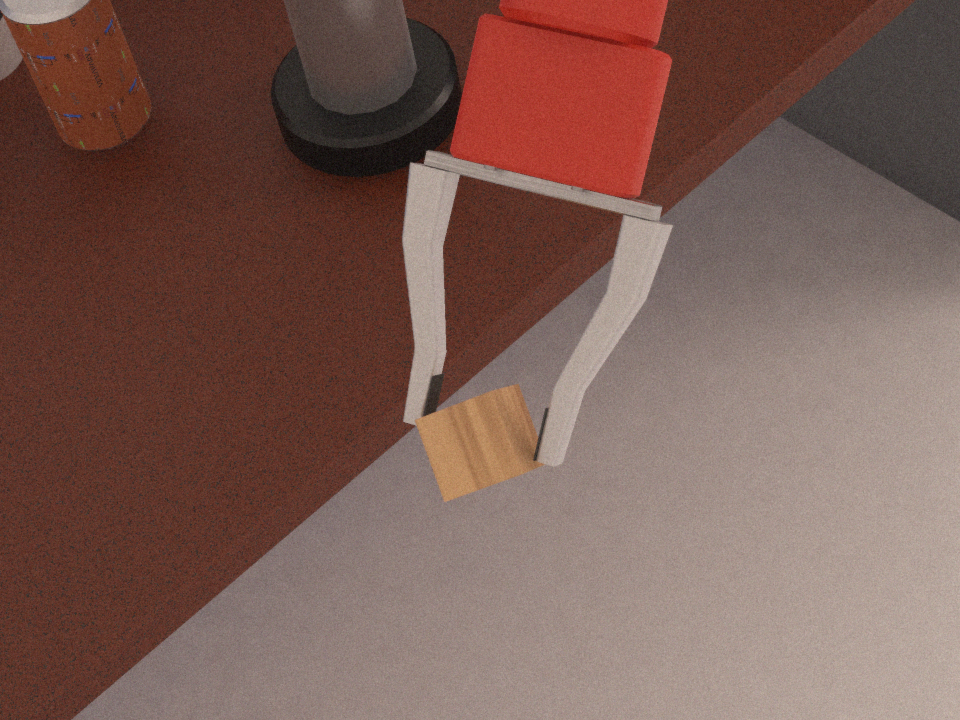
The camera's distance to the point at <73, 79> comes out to 107.3 centimetres.
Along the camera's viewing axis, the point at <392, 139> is 105.7 centimetres out.
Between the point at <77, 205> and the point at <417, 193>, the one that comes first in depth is the point at <417, 193>.
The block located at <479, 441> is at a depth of 60.8 centimetres.
